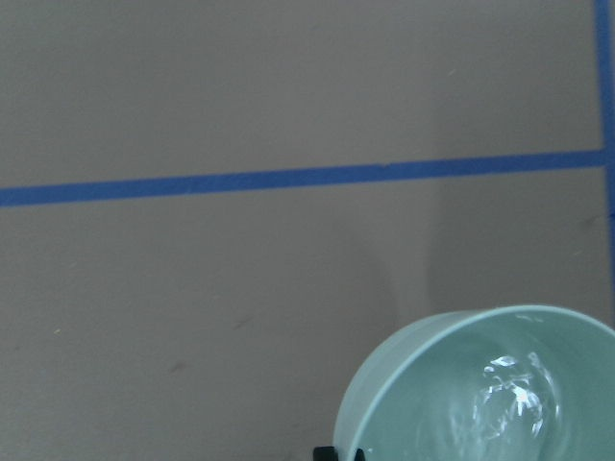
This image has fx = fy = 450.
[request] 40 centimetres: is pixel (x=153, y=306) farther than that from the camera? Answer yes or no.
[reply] No.
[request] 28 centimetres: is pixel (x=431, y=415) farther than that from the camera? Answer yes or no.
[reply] No.
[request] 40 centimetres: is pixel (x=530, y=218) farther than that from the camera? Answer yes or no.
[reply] No.
